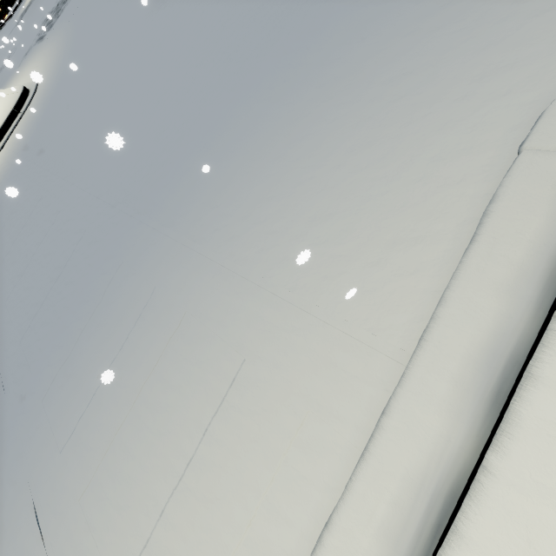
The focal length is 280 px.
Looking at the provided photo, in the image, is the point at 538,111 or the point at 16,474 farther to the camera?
the point at 16,474

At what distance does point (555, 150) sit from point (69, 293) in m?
4.96

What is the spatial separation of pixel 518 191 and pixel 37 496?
4.64 metres

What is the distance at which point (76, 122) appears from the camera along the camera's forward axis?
634 cm

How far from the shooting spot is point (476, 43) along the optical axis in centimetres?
196

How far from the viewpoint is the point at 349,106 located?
7.70ft

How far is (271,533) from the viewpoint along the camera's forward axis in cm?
159

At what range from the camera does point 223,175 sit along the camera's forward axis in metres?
2.90

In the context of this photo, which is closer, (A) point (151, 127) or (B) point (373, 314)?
(B) point (373, 314)

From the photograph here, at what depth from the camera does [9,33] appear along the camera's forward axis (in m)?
31.9

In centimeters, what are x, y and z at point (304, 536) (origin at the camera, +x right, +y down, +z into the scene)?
(14, 140, 150)

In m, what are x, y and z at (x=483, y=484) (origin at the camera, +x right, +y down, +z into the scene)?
(0.75, 0.76, 1.02)

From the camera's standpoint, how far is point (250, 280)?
7.49 ft

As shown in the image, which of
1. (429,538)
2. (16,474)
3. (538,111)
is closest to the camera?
(429,538)

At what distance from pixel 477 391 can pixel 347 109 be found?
2246mm

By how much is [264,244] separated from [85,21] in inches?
533

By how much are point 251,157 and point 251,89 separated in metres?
1.03

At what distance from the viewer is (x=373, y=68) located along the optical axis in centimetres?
236

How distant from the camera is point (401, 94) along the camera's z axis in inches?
83.7

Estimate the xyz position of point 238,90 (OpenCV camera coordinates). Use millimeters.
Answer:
(-469, -2220, 3297)

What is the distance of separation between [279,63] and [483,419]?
3.61 m

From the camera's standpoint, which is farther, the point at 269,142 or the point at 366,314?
the point at 269,142

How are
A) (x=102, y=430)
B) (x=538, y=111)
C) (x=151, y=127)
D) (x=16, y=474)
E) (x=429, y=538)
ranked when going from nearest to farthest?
(x=429, y=538) → (x=538, y=111) → (x=102, y=430) → (x=16, y=474) → (x=151, y=127)
